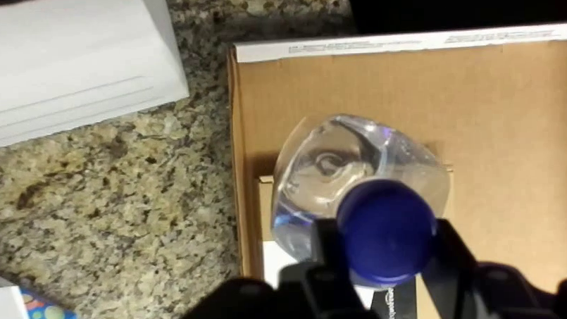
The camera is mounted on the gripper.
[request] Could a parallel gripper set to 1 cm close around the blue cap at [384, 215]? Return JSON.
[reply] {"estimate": false}
